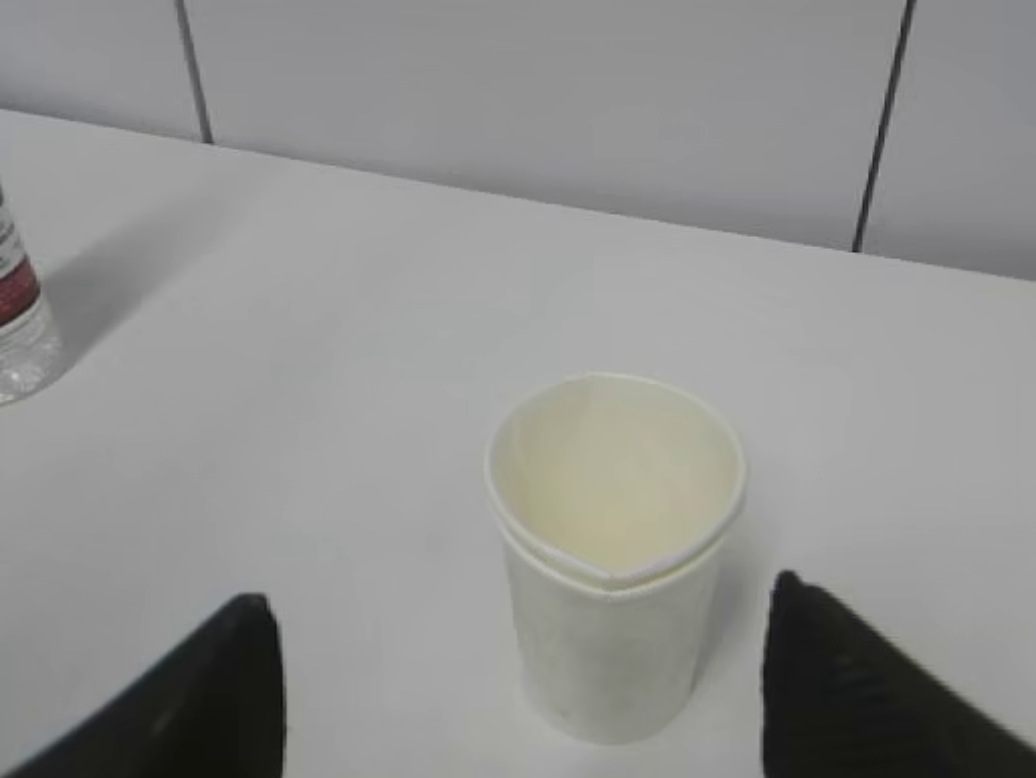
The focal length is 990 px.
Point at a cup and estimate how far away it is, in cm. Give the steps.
Pixel: (616, 471)
Opposite edges: (548, 719), (642, 380)
Apparent size = √((642 − 548)² + (719 − 380)²) = 352 px
Physical size ≈ 10.6 cm
Depth = focal length × physical size ÷ apparent size = 990 × 10.6 ÷ 352 = 29.8 cm
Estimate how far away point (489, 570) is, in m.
0.35
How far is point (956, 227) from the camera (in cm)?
51.4
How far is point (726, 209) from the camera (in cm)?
55.0
